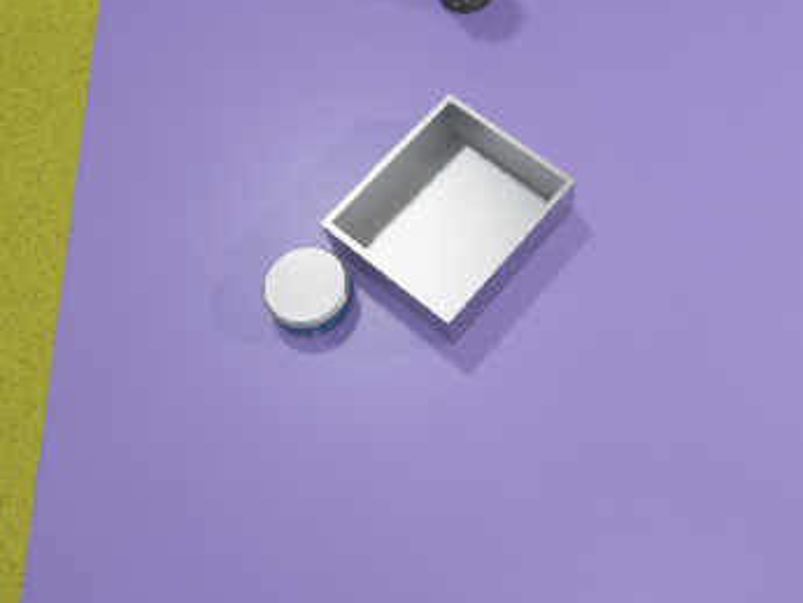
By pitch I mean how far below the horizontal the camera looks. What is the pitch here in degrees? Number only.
67
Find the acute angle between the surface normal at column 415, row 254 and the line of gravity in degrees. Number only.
0
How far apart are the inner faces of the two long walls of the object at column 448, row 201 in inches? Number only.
6
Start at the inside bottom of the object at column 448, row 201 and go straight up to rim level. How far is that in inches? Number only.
2
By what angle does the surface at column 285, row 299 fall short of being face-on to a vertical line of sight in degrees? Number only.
1
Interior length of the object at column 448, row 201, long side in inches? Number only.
7
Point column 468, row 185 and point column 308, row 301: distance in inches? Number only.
8
